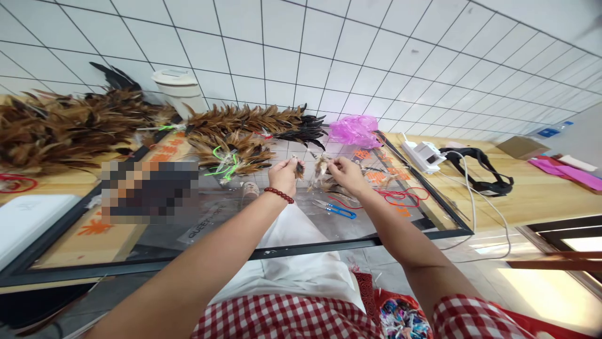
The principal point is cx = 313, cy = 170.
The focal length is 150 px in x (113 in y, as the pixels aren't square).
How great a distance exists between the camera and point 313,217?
44.71 inches

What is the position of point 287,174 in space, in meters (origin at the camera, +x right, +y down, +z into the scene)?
(-0.053, 0.010, 0.300)

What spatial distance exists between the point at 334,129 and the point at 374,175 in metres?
0.262

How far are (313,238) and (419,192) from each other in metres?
0.363

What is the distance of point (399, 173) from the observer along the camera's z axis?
508 mm

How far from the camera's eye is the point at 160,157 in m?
0.363

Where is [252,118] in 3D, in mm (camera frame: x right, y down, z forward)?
(-190, -218, 465)

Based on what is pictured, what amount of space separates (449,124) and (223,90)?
1.033 meters

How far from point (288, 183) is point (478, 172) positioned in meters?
0.821

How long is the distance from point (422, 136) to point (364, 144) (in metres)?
0.497

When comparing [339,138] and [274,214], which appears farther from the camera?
[339,138]

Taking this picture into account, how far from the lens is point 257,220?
0.244 metres

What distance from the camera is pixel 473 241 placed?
1280 mm

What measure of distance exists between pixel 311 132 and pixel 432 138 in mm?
769

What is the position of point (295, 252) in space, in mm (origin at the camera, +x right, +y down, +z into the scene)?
(-31, 189, 261)

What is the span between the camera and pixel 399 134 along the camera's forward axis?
0.772m

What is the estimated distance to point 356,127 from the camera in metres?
0.514

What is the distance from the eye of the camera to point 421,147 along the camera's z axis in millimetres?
571

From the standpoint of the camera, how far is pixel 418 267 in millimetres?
246
